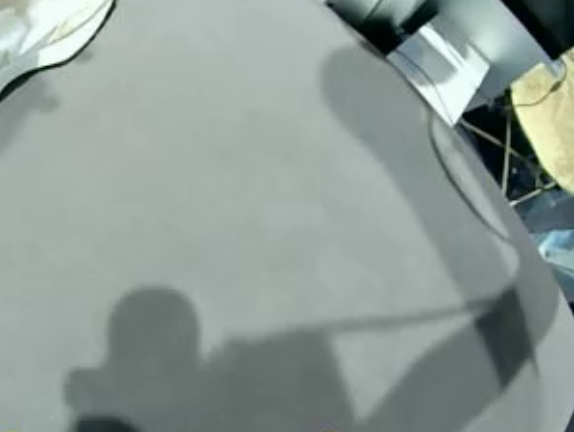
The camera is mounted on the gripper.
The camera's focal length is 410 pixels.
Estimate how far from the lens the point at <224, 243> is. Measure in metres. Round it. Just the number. 0.34
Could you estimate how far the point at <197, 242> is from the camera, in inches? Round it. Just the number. 13
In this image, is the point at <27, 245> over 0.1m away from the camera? yes
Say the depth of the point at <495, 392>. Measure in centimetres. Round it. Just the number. 41
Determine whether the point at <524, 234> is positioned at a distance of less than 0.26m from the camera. no
